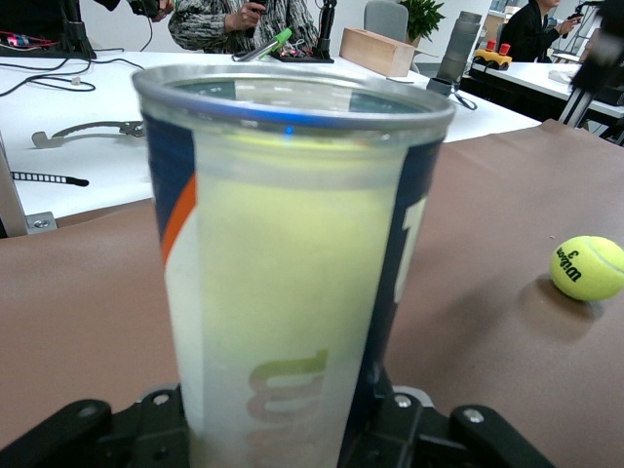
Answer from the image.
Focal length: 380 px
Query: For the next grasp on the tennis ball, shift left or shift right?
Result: Right.
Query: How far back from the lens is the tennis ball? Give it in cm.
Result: 36.1 cm.
